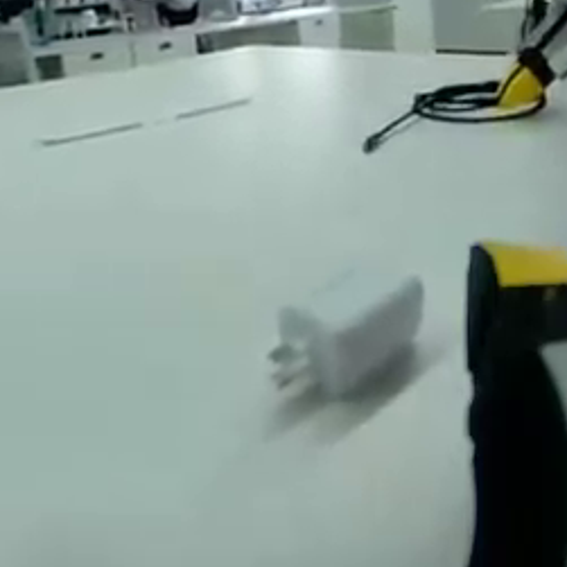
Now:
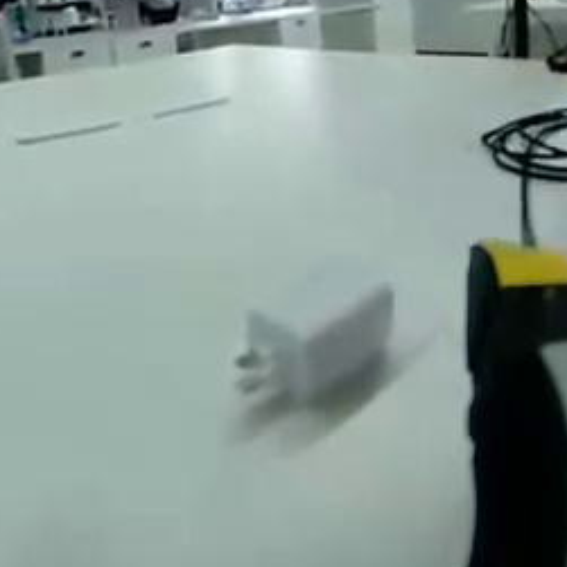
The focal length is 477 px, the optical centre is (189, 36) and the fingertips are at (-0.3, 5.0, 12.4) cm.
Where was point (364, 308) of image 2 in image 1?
[394, 302]
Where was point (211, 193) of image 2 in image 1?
[235, 192]
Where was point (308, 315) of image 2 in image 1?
[339, 309]
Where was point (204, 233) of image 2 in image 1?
[229, 232]
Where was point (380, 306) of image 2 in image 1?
[409, 300]
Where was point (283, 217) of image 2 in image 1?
[308, 216]
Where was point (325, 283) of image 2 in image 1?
[356, 278]
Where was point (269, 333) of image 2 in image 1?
[303, 327]
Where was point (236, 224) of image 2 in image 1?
[261, 223]
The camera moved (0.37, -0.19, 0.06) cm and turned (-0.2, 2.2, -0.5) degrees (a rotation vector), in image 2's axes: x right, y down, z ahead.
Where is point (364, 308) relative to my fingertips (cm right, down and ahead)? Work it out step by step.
Match in image 1: (394, 302)
Lens distortion: too large to triangulate
Estimated depth: about 13.4 cm
Right of the camera: about 5.9 cm
Down from the camera: about 9.2 cm
Offset = (right, down, depth) - fingertips = (5.9, 9.2, 13.4) - (-0.3, 5.0, 12.4) = (6.2, 4.2, 1.0) cm
If I closed now, would that point be between the fingertips? no
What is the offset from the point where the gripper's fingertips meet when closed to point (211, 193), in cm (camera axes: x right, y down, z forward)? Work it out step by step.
Match in image 1: (235, 192)
Lens distortion: small
With the camera's turn undone = (235, 192) rotated by (0.2, -2.2, 0.5) degrees = (215, 190)
Shift in x = 215 - 211 = 4 px, too small to triangulate
Estimated depth: about 34.8 cm
Right of the camera: about 1.6 cm
Down from the camera: about 11.9 cm
Offset = (right, down, depth) - fingertips = (1.6, 11.9, 34.8) - (-0.3, 5.0, 12.4) = (1.9, 6.9, 22.4) cm
If I closed now, would that point be between the fingertips? no
